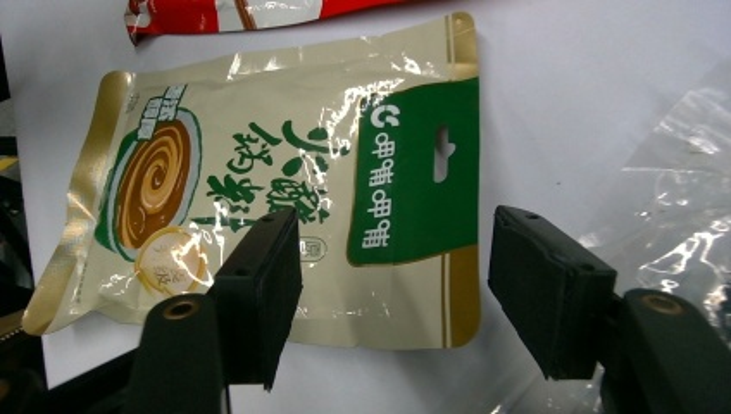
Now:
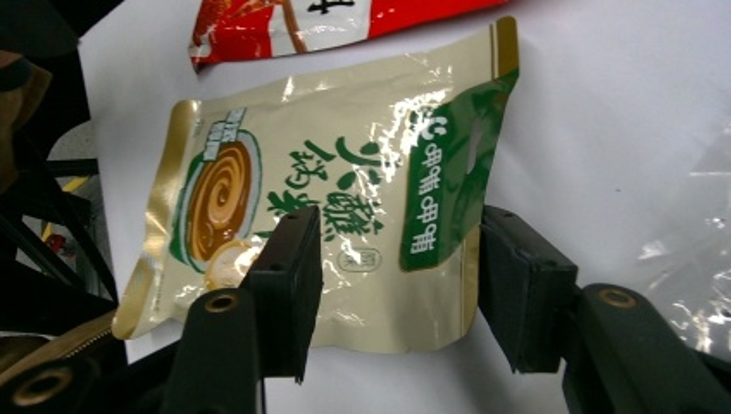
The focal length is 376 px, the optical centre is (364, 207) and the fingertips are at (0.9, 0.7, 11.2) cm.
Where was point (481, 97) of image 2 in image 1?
[441, 92]
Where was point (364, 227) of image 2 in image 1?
[309, 215]
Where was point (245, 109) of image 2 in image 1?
[186, 86]
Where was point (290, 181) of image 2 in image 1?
[232, 165]
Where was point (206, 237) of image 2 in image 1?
[137, 222]
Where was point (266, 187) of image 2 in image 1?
[206, 170]
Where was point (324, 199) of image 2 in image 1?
[269, 185]
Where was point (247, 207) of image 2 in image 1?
[184, 192]
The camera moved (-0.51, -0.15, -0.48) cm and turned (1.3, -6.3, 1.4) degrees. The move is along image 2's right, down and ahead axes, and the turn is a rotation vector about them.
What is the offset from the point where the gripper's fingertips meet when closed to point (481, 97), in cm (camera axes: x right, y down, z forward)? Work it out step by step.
Match in image 1: (441, 92)
Lens distortion: small
Without the rotation = (441, 92) rotated by (-1.3, 6.3, -1.4) degrees = (482, 96)
Shift in x = 482 - 481 = 1 px, too small to triangulate
Estimated depth ≈ 14.5 cm
Right of the camera = (x - centre x) · depth / focal length = (481 - 364) · 14.5 / 376 = 4.5 cm
Down from the camera = (y - centre y) · depth / focal length = (97 - 207) · 14.5 / 376 = -4.2 cm
Offset = (right, down, depth) - fingertips = (4.5, -4.2, 14.5) - (0.9, 0.7, 11.2) = (3.6, -4.9, 3.3) cm
Between the fingers? no
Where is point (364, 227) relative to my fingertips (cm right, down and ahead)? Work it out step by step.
Match in image 1: (309, 215)
Lens distortion: small
Without the rotation = (309, 215) rotated by (-1.3, 6.3, -1.4) degrees = (351, 224)
Shift in x = 351 - 364 = -13 px
Pixels from centre = 351 - 364 = -13 px
Depth = (focal length · move right - pixels from centre · move ahead) / shift = (376 · (-0.51) - (-13) · (-0.48)) / (-13) = (-191.76 - 6.24) / (-13) = -198 / (-13) = 15.2 cm
Right of the camera = (x - centre x) · depth / focal length = (364 - 364) · 15.2 / 376 = 0.0 cm
Down from the camera = (y - centre y) · depth / focal length = (227 - 207) · 15.2 / 376 = 0.8 cm
Offset = (right, down, depth) - fingertips = (0.0, 0.8, 15.2) - (0.9, 0.7, 11.2) = (-0.9, 0.1, 4.0) cm
Between the fingers? no
